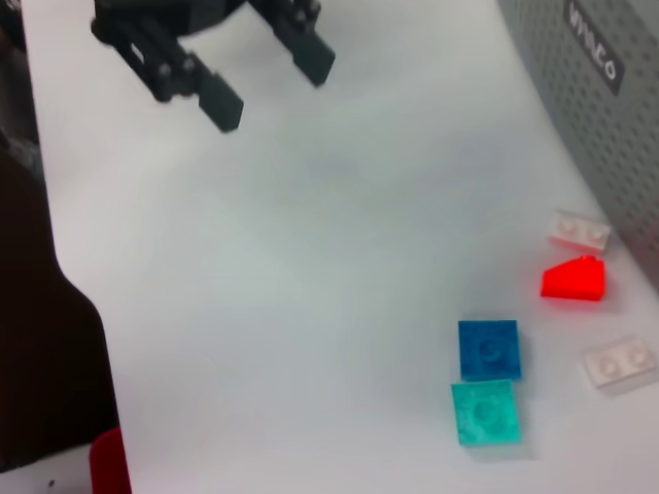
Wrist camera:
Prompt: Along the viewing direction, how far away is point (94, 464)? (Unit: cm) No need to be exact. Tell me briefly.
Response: Seen from the camera, point (94, 464) lies at a depth of 85 cm.

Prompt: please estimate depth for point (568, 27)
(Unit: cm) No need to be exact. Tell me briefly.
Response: Point (568, 27) lies at roughly 30 cm from the camera.

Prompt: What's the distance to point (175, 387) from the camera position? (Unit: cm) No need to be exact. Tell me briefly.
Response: The distance between the lens and point (175, 387) is 39 cm.

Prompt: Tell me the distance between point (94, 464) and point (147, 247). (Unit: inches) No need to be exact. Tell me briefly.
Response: The vector from point (94, 464) to point (147, 247) has a length of 22 in.

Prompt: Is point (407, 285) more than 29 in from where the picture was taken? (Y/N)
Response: N

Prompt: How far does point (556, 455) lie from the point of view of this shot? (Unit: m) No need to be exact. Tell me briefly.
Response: The distance between the lens and point (556, 455) is 0.33 m.

